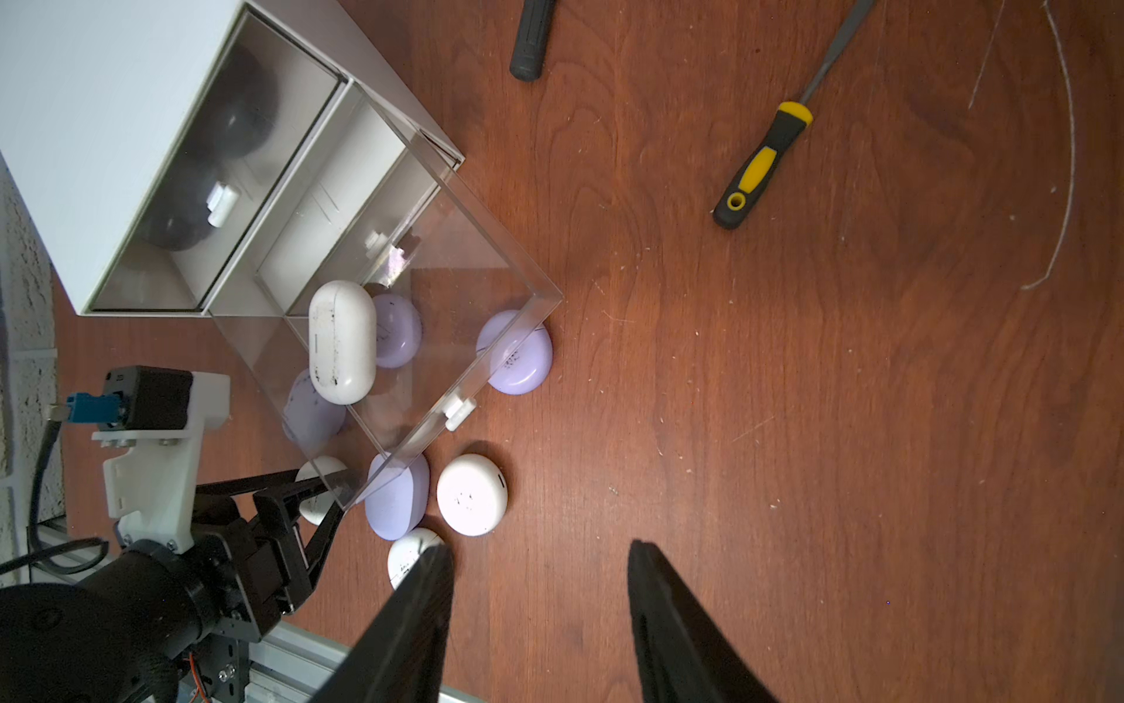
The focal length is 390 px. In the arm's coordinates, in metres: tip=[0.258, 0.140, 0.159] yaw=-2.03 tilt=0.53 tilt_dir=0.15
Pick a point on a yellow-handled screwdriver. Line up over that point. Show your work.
Yellow-handled screwdriver: pixel (761, 164)
Where the gripper would land: (627, 427)
Offset right in the picture ≈ 0.068 m
Offset up in the picture ≈ 0.132 m
Picture right, in the arm's axes = (cos(yaw), sin(yaw)) = (cos(-2.03), sin(-2.03)) = (-0.443, -0.896)
Picture up, in the arm's axes = (-sin(yaw), cos(yaw)) = (0.896, -0.443)
Move = offset right × picture right + offset up × picture up = 0.068 × (-0.443, -0.896) + 0.132 × (0.896, -0.443) = (0.088, -0.119) m
Target = tip + move = (0.258, 0.140) + (0.088, -0.119) = (0.346, 0.021) m
Length of the move = √(0.088² + (-0.119)²) = 0.148 m
Lined up before moving (within 0.02 m)? 0.148 ≥ 0.02, so no
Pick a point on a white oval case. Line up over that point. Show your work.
White oval case: pixel (340, 340)
Where the gripper would land: (627, 427)
Offset right in the picture ≈ -0.146 m
Offset up in the picture ≈ 0.049 m
Picture right, in the arm's axes = (cos(yaw), sin(yaw)) = (cos(-2.03), sin(-2.03)) = (-0.443, -0.896)
Picture up, in the arm's axes = (-sin(yaw), cos(yaw)) = (0.896, -0.443)
Move = offset right × picture right + offset up × picture up = -0.146 × (-0.443, -0.896) + 0.049 × (0.896, -0.443) = (0.109, 0.109) m
Target = tip + move = (0.258, 0.140) + (0.109, 0.109) = (0.367, 0.249) m
Length of the move = √(0.109² + 0.109²) = 0.154 m
Lined up before moving (within 0.02 m)? 0.154 ≥ 0.02, so no
